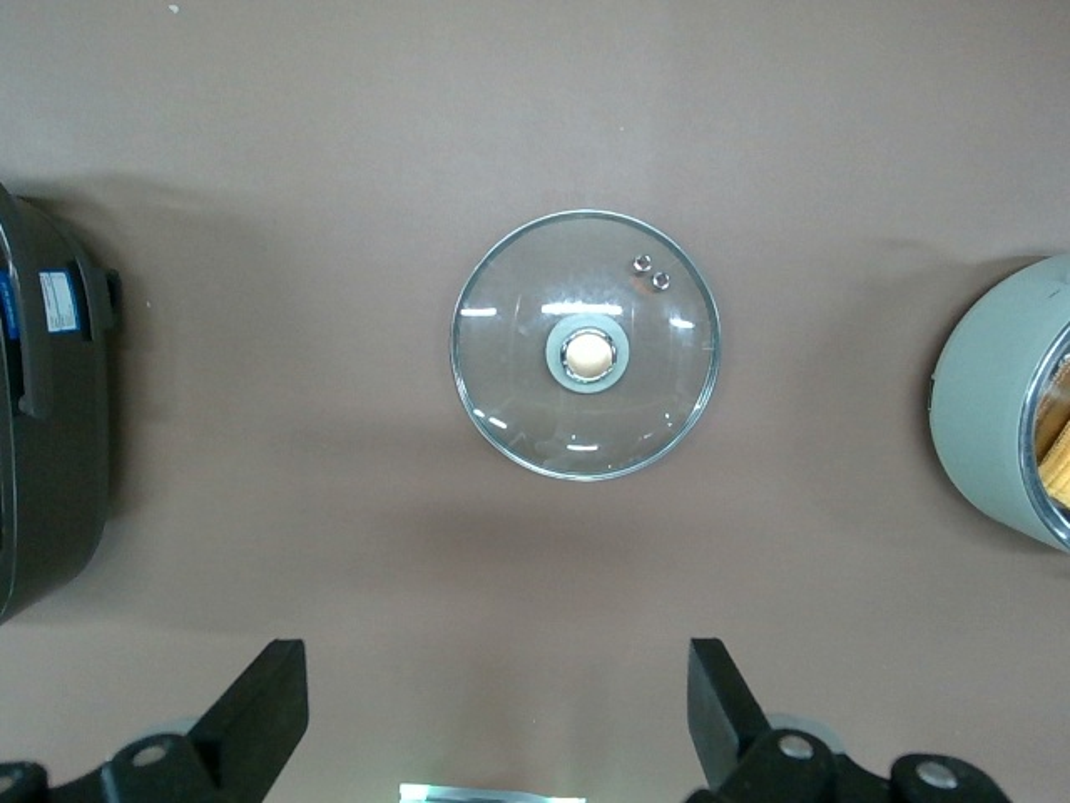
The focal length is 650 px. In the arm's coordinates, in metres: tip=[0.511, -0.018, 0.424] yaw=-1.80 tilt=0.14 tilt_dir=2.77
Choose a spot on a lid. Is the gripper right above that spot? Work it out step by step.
Lid: at (585, 350)
Spot straight below the gripper: (537, 372)
Error right in the picture ≈ 0.043 m
Error up in the picture ≈ 0.020 m
Picture right, in the arm's axes = (cos(yaw), sin(yaw)) = (cos(-1.80), sin(-1.80)) = (-0.227, -0.974)
Picture up, in the arm's axes = (-sin(yaw), cos(yaw)) = (0.974, -0.227)
Move = error right × picture right + error up × picture up = 0.043 × (-0.227, -0.974) + 0.020 × (0.974, -0.227) = (0.010, -0.046) m
Goal = tip + move = (0.511, -0.018) + (0.010, -0.046) = (0.521, -0.064) m
Length of the move = √(0.010² + (-0.046)²) = 0.047 m
Lined up (within 0.02 m)? 0.047 ≥ 0.02, so no
